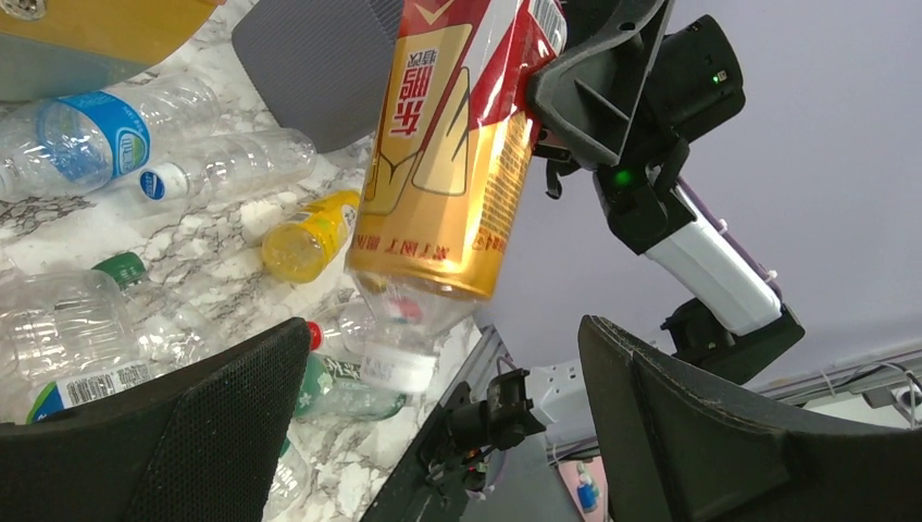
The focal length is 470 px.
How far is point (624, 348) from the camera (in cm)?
11.2
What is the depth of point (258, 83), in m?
0.612
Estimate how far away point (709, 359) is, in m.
0.511
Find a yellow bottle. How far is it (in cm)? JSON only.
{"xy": [302, 244], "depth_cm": 49.1}
